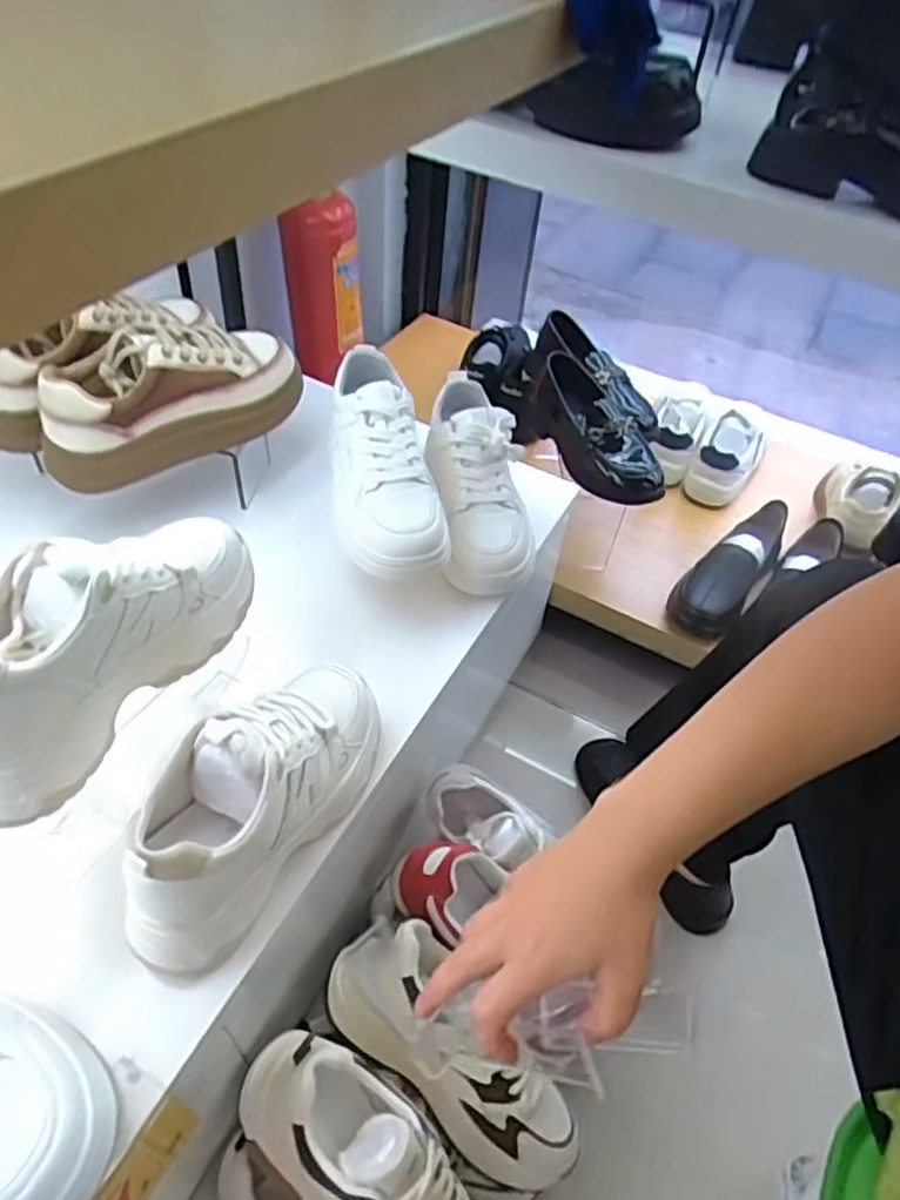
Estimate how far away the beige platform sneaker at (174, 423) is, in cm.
69.0
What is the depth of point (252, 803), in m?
0.46
